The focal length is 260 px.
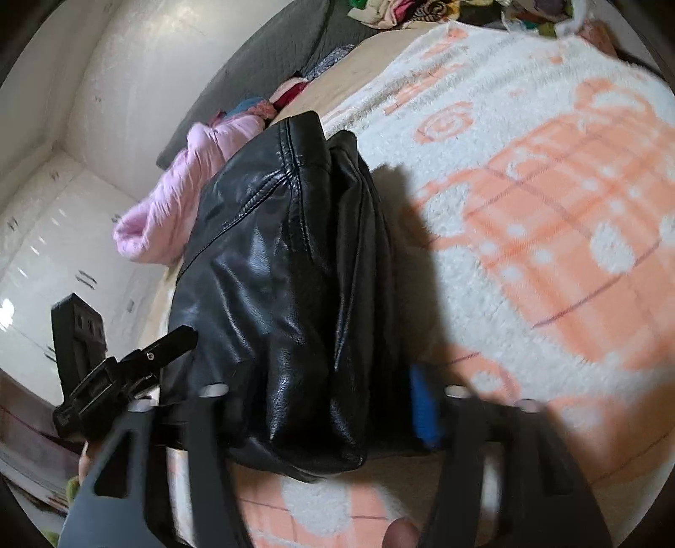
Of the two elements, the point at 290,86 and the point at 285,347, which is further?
the point at 290,86

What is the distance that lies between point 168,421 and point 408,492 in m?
0.110

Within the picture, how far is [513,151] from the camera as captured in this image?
0.133 metres

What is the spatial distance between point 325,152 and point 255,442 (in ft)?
0.559

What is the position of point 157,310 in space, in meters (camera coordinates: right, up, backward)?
(-0.834, -0.159, -0.993)

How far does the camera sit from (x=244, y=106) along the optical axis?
1.168 meters

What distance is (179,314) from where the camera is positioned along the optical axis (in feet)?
0.612

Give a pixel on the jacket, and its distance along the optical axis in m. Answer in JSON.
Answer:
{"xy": [278, 269], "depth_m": 0.124}

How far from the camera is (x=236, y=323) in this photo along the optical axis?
13.6 centimetres

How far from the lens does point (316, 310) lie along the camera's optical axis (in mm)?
110

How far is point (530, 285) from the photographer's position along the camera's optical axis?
0.096 meters

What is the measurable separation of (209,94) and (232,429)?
2.288 metres

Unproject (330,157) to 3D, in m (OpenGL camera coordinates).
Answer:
(-0.004, 0.082, -0.163)

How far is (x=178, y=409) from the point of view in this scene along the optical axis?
0.237 feet

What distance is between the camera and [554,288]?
0.281ft

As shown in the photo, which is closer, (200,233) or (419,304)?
(419,304)

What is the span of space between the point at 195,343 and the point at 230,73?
213.4cm

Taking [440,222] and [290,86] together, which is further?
[290,86]
